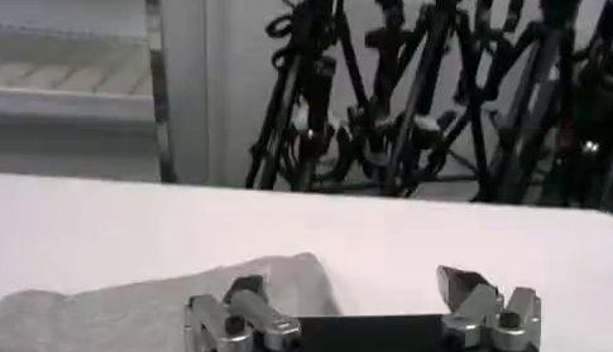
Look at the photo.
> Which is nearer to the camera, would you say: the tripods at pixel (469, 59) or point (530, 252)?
Point (530, 252)
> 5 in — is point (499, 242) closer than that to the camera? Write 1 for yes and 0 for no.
0
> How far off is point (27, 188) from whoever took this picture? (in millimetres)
Approx. 338 mm
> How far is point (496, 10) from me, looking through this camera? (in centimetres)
Approx. 116.9 cm
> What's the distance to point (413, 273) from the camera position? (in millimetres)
Approx. 281 mm
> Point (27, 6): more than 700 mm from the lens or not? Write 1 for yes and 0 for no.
1
